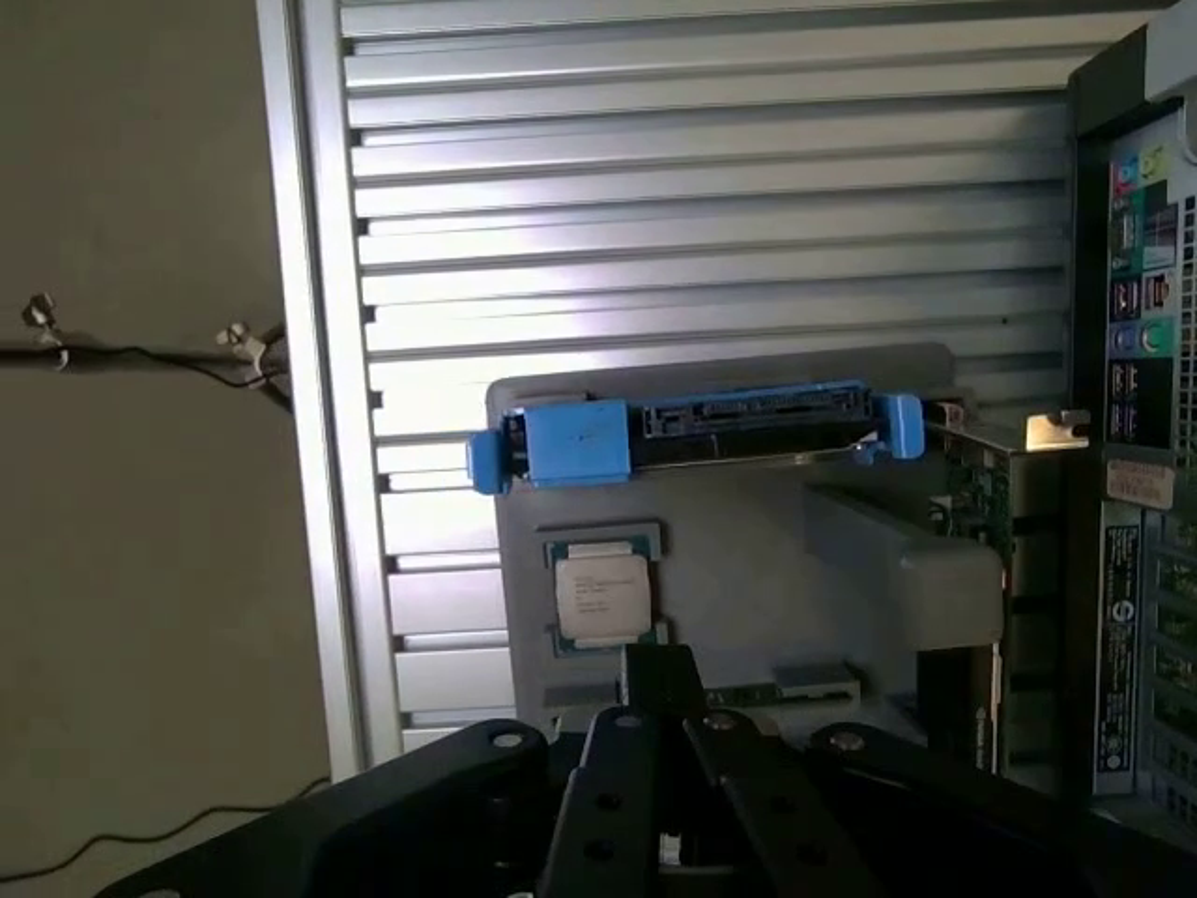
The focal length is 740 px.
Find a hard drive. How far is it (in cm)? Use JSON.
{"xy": [692, 434], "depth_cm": 19.3}
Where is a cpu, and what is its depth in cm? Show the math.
Position in the image: (603, 595)
Endpoints: (599, 542), (607, 647)
Size in the image = √((607 - 599)² + (647 - 542)²) = 105 px
Physical size ≈ 4.8 cm
Distance from the camera = focal length · physical size / size in the image = 740 · 4.8 / 105 = 33.8 cm
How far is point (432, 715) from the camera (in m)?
0.37
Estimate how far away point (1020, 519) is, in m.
0.35
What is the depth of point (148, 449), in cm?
120.0
